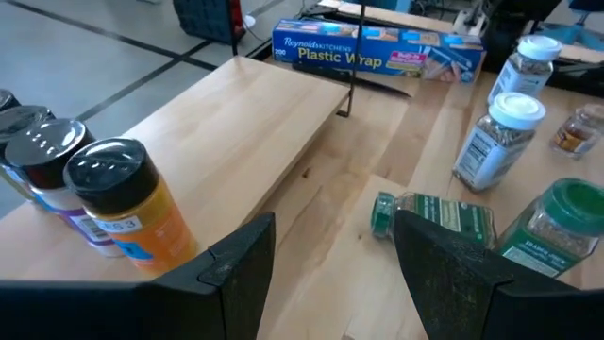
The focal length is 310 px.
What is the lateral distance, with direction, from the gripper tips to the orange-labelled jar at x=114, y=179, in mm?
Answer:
left 113 mm
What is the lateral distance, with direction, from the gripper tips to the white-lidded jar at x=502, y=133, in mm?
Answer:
right 181 mm
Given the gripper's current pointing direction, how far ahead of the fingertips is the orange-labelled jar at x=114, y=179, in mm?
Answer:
about 56 mm
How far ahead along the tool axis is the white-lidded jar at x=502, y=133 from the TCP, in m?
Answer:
about 0.193 m
